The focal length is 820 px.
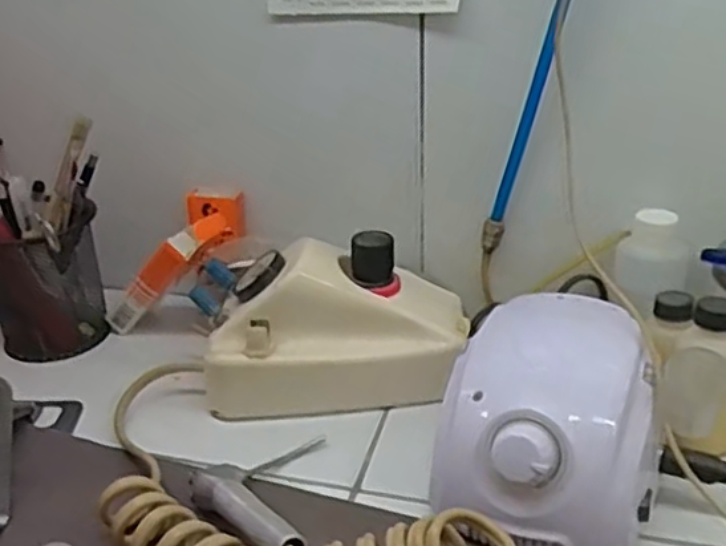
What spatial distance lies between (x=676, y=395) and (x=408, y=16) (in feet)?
0.911

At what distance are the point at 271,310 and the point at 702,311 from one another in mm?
240

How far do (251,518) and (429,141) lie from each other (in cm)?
28.5

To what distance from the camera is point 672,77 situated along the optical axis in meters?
0.743

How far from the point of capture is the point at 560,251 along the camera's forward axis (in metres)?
0.545

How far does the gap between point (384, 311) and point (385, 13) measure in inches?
7.45

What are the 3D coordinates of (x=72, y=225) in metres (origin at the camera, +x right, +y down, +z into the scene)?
(-0.203, -0.033, 0.556)

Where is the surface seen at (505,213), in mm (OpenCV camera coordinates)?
(94, -40, 555)

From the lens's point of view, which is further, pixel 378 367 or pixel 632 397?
pixel 378 367

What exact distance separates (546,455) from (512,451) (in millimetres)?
15

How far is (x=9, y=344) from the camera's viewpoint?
1.921 feet

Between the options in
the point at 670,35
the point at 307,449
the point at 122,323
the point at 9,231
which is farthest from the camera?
the point at 670,35

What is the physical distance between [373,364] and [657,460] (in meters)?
0.169

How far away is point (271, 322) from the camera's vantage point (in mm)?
496

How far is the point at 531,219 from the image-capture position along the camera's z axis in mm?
547

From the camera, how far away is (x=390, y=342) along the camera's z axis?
509 millimetres

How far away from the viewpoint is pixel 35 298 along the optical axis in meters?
0.564

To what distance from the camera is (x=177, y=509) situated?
1.261 ft

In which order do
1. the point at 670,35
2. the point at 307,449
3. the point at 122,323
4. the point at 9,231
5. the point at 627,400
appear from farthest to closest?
the point at 670,35 → the point at 122,323 → the point at 9,231 → the point at 307,449 → the point at 627,400

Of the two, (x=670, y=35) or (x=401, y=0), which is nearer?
(x=401, y=0)

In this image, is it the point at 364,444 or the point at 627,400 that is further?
the point at 364,444

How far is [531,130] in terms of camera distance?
526 millimetres

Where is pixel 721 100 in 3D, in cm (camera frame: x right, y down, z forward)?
(31.5, -15.2, 74.6)
